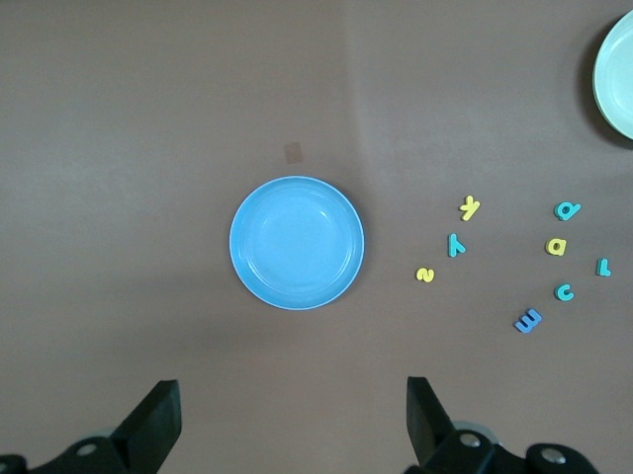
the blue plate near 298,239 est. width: 19.6 cm.
